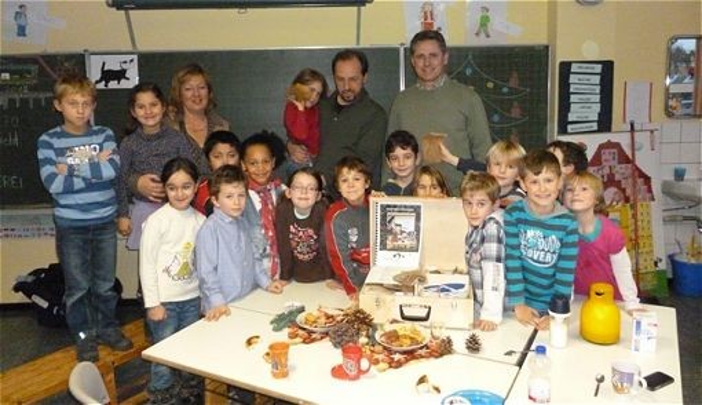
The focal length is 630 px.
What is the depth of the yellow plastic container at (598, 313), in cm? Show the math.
Edges: (601, 282), (601, 345)
Physical size ~ 20.6 cm
Size in the image = 345 - 282 = 63 px
Distance = focal length * physical size / size in the image = 630 * 20.6 / 63 = 206.0 cm
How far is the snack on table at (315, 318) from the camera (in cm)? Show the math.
Edges: (296, 319), (338, 318)
Physical size ~ 15.0 cm
Size in the image = sqrt((338 - 296)**2 + (319 - 318)**2) = 42 px
Distance = focal length * physical size / size in the image = 630 * 15.0 / 42 = 225.0 cm
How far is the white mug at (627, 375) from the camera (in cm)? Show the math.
Edges: (626, 361), (626, 394)
Physical size ~ 9.1 cm
Size in the image = 394 - 361 = 33 px
Distance = focal length * physical size / size in the image = 630 * 9.1 / 33 = 173.7 cm
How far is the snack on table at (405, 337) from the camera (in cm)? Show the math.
Edges: (378, 341), (425, 333)
Physical size ~ 15.5 cm
Size in the image = sqrt((425 - 378)**2 + (341 - 333)**2) = 48 px
Distance = focal length * physical size / size in the image = 630 * 15.5 / 48 = 203.4 cm
